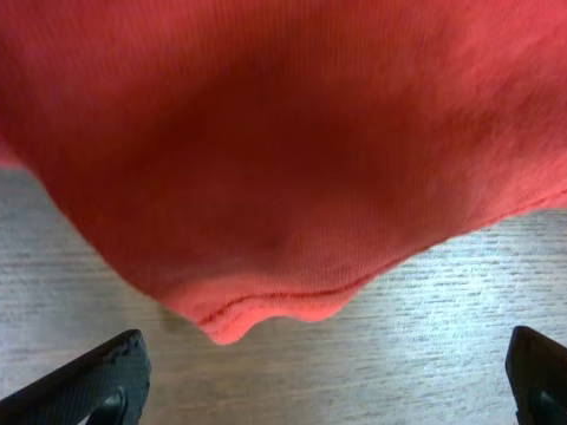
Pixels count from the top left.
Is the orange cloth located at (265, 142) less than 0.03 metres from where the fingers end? Nope.
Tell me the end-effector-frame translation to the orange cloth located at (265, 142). Left by 0.013 metres, then up by 0.049 metres, then forward by 0.012 metres.
